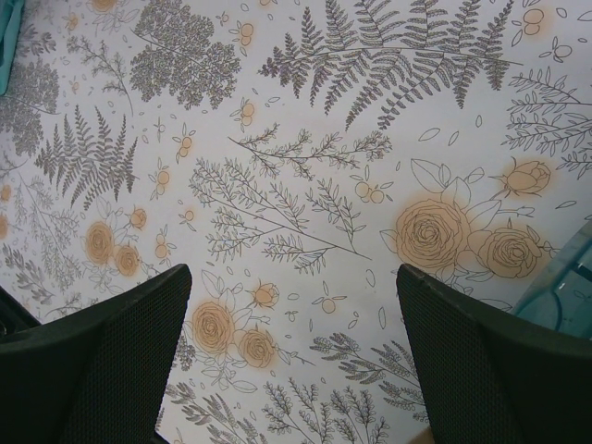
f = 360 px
Operator: distance from camera to pixel 171,322? I need it in millimeters. A rough figure will do.
Robot: 125
Operator: Give me the range from the camera to pixel 123,180. I need it in millimeters. A rough figure will do.
Robot: 322
Operator: Range to pixel 240,56? I need it in millimeters. A rough figure will do.
Robot: 268
Operator: What depth would a depth sensor at the camera report for pixel 150,28? I need it in millimeters. A rough figure will do.
Robot: 311
Operator: Please tell me the depth of pixel 140,32 as seen from the camera. I need it in millimeters. A rough figure will do.
Robot: 316
Operator: Range to pixel 102,49? I need it in millimeters. A rough figure will do.
Robot: 339
Operator: Would pixel 158,334 be more than 200mm from the camera in this shot? Return a boolean.
Robot: false
